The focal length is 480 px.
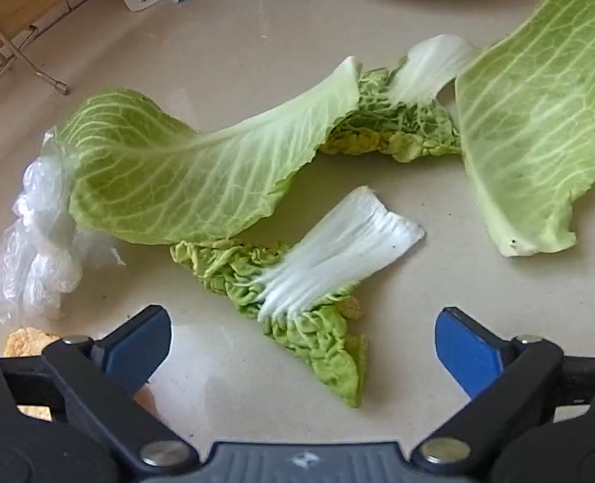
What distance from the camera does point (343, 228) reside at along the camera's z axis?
0.205 metres

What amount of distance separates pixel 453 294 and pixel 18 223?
0.611ft

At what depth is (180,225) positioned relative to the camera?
192 mm

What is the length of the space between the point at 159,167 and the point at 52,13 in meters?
0.293

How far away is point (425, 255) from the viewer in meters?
0.199

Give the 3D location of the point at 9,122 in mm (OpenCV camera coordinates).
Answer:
(-211, -82, 296)

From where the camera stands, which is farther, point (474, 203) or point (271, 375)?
point (474, 203)

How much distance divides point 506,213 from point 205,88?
0.628 feet

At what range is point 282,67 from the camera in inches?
11.19

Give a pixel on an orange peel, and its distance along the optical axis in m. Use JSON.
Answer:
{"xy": [27, 343], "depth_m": 0.178}

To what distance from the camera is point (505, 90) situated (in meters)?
0.222

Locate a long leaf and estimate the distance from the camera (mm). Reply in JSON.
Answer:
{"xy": [535, 116], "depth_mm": 220}

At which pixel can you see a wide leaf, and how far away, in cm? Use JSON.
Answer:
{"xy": [190, 167], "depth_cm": 22.4}

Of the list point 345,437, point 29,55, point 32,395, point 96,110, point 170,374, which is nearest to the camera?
point 32,395

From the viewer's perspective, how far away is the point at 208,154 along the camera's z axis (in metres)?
0.232

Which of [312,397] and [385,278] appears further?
[385,278]

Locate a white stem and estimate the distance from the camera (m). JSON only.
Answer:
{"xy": [305, 282], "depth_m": 0.176}

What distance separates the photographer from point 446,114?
0.789ft

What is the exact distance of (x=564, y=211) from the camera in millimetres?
184

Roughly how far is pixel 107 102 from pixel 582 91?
0.773 feet

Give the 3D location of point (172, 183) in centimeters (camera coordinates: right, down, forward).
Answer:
(-5.8, -2.6, 21.4)
